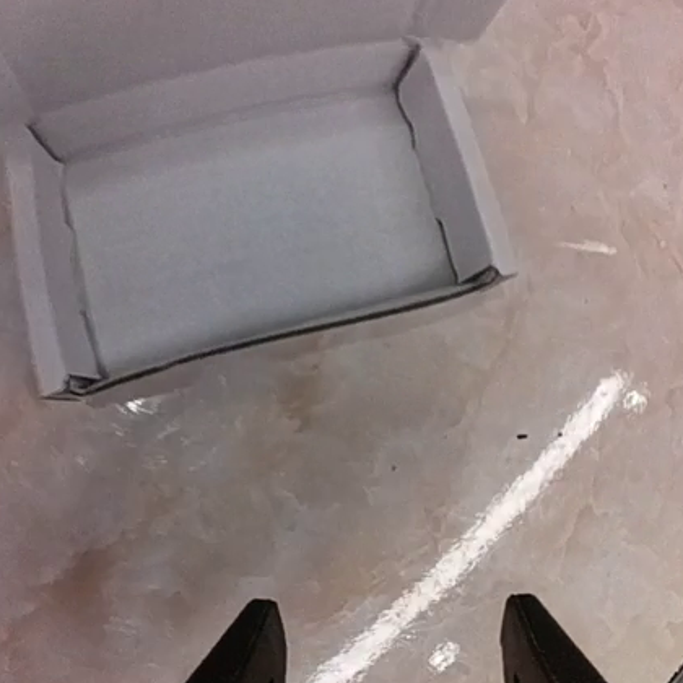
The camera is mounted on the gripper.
Camera frame vertical offset sign from the gripper's centerline for the box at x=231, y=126 - Up.
end effector lateral offset to the box - 2 inches to the left.
the box forward distance from tips along the gripper's axis - 5 inches.
